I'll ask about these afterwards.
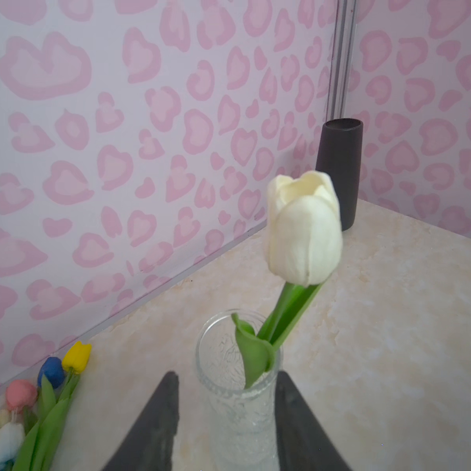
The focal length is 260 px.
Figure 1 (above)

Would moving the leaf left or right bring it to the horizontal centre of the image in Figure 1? Right
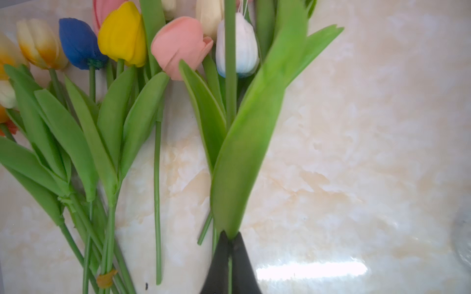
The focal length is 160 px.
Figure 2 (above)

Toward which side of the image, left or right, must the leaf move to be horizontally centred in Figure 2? Right
